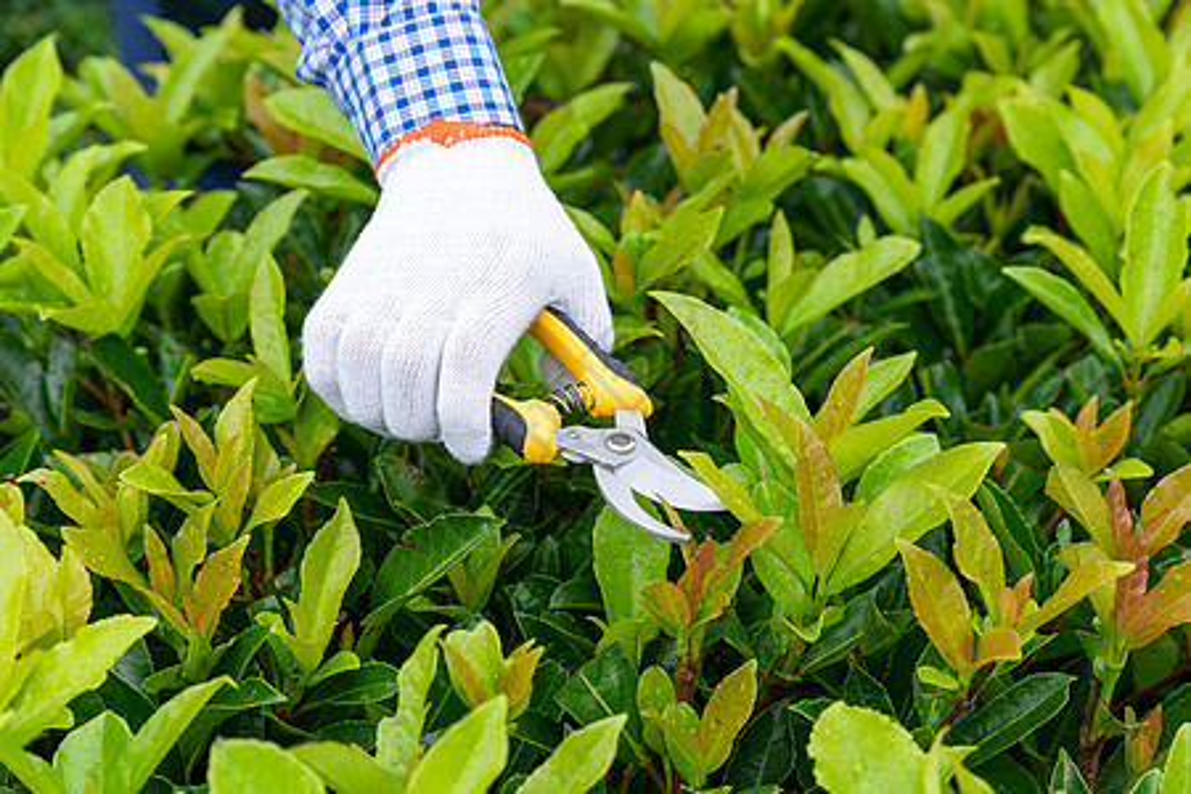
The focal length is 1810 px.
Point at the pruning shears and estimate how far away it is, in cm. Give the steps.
Pixel: (599, 445)
Endpoints: (530, 326), (689, 538)
Span in the image = √((689 - 530)² + (538 - 326)²) = 265 px
Physical span ≈ 10.6 cm
Distance = focal length × physical span / span in the image = 1810 × 10.6 / 265 = 72.4 cm
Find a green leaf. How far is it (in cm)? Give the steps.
Pixel: (911, 509)
Endpoints: (829, 586), (993, 443)
Span in the image = √((993 - 829)² + (586 - 443)²) = 218 px
Physical span ≈ 8.2 cm
Distance = focal length × physical span / span in the image = 1810 × 8.2 / 218 = 68.1 cm
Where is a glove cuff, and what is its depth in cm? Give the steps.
Pixel: (443, 138)
Endpoints: (377, 157), (520, 131)
Span in the image = √((520 - 377)² + (157 - 131)²) = 145 px
Physical span ≈ 6.5 cm
Distance = focal length × physical span / span in the image = 1810 × 6.5 / 145 = 81.1 cm
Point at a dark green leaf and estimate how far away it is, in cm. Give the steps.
Pixel: (1012, 715)
Endpoints: (954, 745), (1073, 678)
Span in the image = √((1073 - 954)² + (745 - 678)²) = 137 px
Physical span ≈ 5.1 cm
Distance = focal length × physical span / span in the image = 1810 × 5.1 / 137 = 67.4 cm
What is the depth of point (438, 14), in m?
0.823
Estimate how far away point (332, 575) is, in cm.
70.0
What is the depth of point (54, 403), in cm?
85.8
